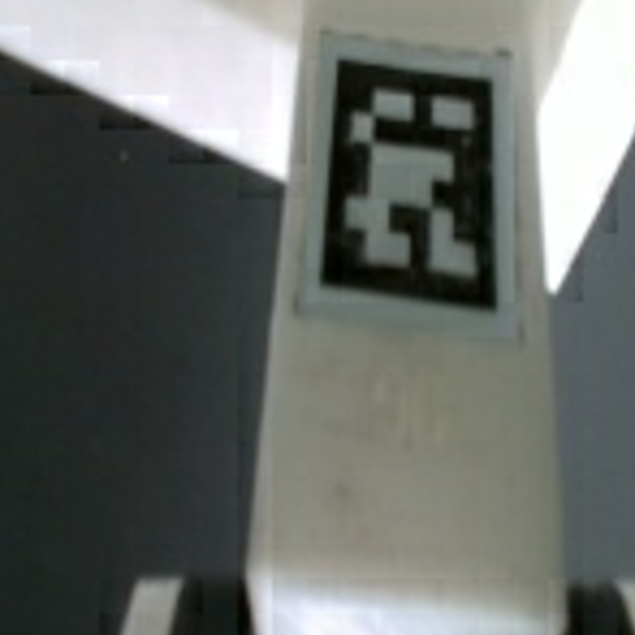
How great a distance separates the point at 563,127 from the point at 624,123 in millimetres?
12

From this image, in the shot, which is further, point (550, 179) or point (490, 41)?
point (550, 179)

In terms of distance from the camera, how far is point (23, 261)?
20.7 cm

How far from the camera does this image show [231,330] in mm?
214

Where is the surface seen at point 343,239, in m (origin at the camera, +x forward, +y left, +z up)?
(0.077, -0.003, 0.005)

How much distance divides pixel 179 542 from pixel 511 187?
20.8cm

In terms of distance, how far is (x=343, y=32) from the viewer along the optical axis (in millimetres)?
85

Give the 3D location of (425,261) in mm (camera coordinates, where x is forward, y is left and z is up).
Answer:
(76, -12, 4)

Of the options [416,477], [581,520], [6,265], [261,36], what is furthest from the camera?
[581,520]

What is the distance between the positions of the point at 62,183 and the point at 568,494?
175 mm

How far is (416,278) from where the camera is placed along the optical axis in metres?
0.075

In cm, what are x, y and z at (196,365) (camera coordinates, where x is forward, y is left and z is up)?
(22.2, 3.9, -0.9)

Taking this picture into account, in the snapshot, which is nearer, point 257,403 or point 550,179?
point 550,179

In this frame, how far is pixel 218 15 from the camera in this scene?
0.434ft

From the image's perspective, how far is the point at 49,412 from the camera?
236 millimetres

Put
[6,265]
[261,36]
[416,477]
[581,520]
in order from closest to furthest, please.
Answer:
[416,477], [261,36], [6,265], [581,520]

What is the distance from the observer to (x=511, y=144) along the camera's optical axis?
0.264ft

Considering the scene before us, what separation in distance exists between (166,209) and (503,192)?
0.133 m

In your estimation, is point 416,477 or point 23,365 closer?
point 416,477

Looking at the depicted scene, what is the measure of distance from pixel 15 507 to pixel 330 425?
8.79 inches

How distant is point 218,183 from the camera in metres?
0.190

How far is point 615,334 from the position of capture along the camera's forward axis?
206 mm
